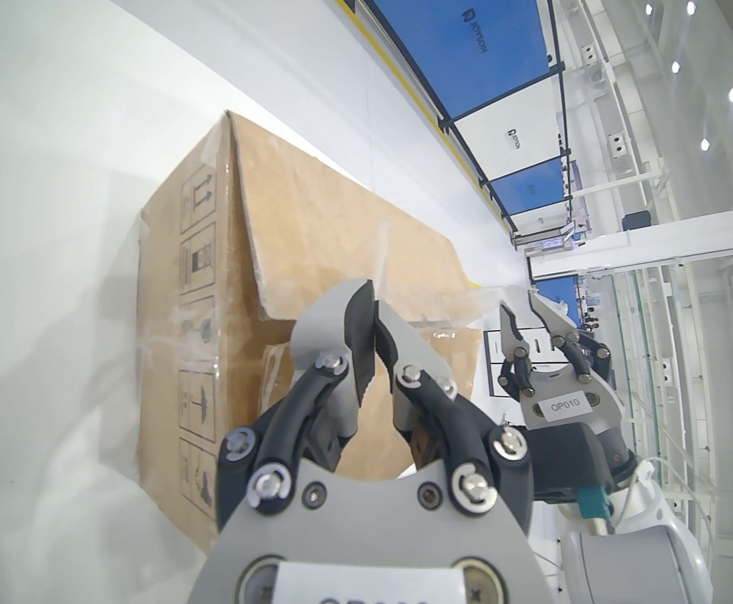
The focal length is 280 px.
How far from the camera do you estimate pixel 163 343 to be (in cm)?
18.7

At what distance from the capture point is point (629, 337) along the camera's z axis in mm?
5039

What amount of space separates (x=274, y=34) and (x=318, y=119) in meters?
0.386

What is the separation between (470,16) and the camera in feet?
5.735

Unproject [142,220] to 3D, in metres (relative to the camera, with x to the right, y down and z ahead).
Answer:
(-0.194, -0.071, 0.233)

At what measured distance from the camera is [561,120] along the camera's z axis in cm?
256.4

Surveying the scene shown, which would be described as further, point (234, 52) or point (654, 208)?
point (654, 208)

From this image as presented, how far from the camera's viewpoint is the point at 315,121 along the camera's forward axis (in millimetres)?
1339

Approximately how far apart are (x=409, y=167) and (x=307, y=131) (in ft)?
3.324

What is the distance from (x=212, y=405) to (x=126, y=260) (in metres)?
0.176

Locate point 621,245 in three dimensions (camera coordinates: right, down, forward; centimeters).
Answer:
(451.3, -99.4, 453.7)

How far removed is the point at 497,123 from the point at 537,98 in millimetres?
413

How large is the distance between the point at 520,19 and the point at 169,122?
264.4cm

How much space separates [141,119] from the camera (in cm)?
24.2

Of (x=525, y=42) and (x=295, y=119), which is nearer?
(x=295, y=119)

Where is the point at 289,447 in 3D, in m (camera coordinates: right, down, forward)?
(-0.019, 0.037, 0.068)

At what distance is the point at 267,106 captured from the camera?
112.0 cm

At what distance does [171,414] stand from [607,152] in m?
6.701

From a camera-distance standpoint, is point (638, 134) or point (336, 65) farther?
point (638, 134)

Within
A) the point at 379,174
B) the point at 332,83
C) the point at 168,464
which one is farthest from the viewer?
the point at 379,174

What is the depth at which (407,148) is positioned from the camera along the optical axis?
2.094 meters

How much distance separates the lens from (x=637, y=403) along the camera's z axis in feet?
15.992

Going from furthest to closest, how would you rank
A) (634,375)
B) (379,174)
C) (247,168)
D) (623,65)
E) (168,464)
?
(634,375) > (623,65) > (379,174) > (168,464) > (247,168)
